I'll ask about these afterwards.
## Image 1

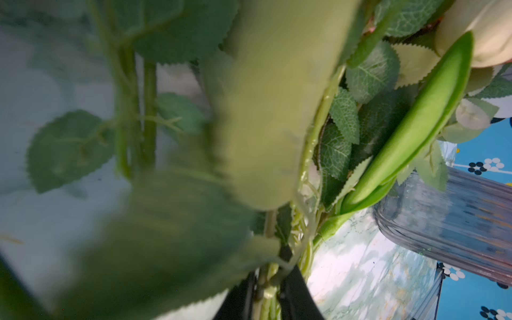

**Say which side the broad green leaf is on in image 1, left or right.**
right

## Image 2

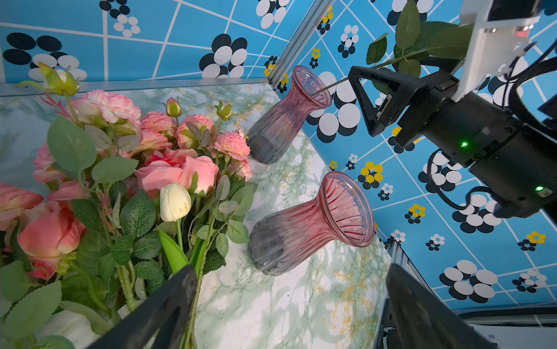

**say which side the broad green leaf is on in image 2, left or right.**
left

